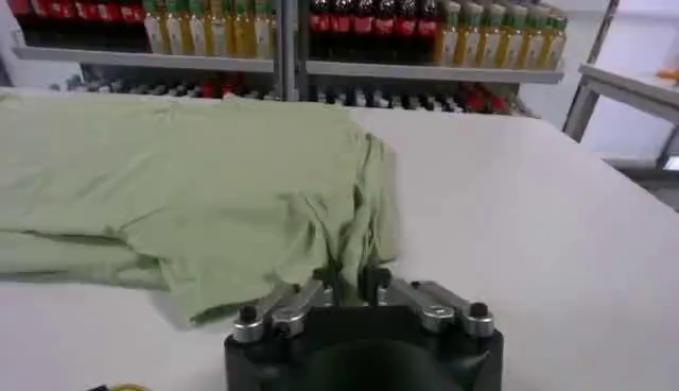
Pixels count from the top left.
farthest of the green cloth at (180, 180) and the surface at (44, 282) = green cloth at (180, 180)
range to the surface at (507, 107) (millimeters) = 1327
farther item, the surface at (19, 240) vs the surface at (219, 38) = surface at (219, 38)
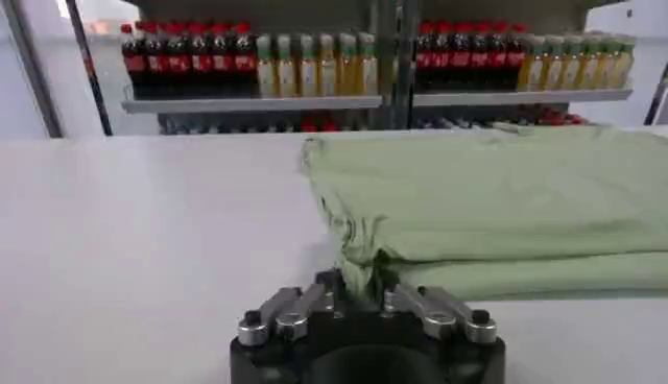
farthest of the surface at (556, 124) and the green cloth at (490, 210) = surface at (556, 124)
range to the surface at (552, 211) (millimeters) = 312
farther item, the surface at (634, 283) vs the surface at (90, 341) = surface at (634, 283)
